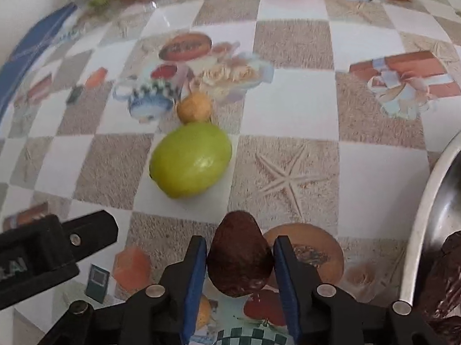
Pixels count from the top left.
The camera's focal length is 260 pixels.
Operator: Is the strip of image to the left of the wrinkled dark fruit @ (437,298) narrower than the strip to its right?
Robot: no
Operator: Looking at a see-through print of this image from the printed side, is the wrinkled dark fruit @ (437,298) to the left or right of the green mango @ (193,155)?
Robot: right
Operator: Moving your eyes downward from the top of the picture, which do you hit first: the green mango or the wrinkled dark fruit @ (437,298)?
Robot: the green mango
